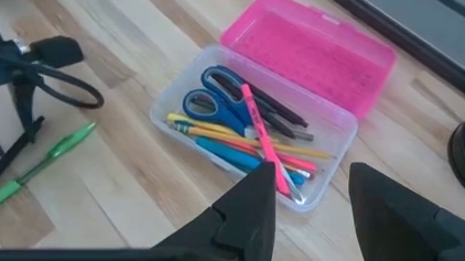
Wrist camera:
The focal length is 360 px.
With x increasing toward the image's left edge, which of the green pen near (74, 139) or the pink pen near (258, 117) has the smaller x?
The pink pen
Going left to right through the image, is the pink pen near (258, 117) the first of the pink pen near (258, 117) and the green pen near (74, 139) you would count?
No
